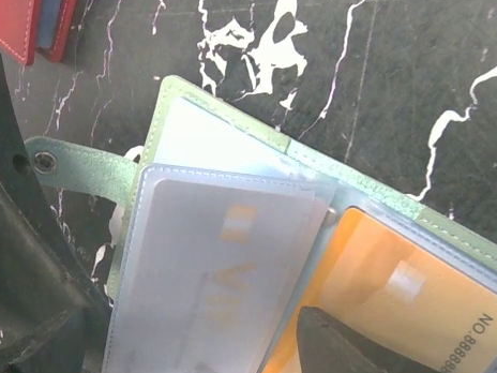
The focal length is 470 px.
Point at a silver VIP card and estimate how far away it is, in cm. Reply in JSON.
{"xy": [224, 227], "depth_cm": 14.3}
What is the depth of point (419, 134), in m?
0.127
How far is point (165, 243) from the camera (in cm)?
14.3
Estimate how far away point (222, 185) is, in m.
0.137
